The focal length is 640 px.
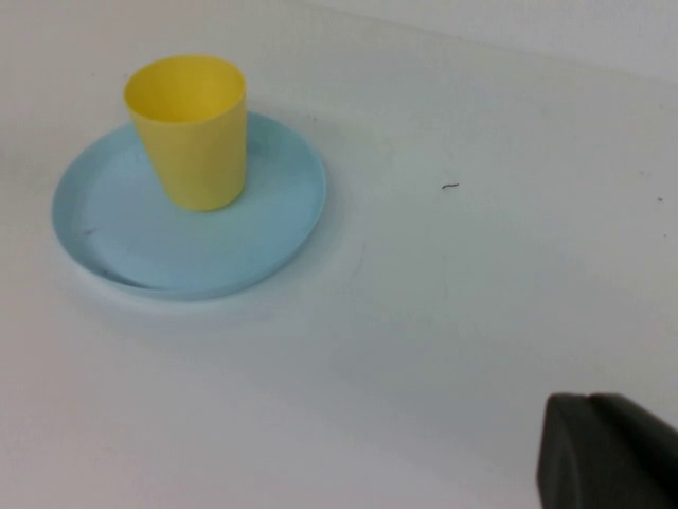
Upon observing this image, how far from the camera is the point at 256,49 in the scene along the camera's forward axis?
1.936 feet

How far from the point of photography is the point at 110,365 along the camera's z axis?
37.9cm

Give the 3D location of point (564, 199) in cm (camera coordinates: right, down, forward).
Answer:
(16.6, -4.4, 45.9)

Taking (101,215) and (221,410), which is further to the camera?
(101,215)

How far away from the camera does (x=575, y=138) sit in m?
0.501

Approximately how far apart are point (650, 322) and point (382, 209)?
18.5 centimetres

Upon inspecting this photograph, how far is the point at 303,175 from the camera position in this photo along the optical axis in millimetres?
475

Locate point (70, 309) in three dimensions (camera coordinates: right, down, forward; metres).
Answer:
(-0.164, 0.030, 0.406)

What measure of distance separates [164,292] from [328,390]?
0.397ft

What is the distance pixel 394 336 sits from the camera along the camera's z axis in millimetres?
387

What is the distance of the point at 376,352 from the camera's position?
380 millimetres

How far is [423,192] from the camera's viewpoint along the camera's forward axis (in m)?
0.467

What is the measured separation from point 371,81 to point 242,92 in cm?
18.9

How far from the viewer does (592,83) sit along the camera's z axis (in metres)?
0.545

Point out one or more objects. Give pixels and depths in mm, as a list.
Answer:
- plate [128,239]: 440 mm
- cup [192,132]: 387 mm

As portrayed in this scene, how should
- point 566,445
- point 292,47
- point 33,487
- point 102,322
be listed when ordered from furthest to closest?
point 292,47 → point 102,322 → point 33,487 → point 566,445

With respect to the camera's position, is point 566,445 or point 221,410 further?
point 221,410

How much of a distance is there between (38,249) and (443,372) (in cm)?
28.1
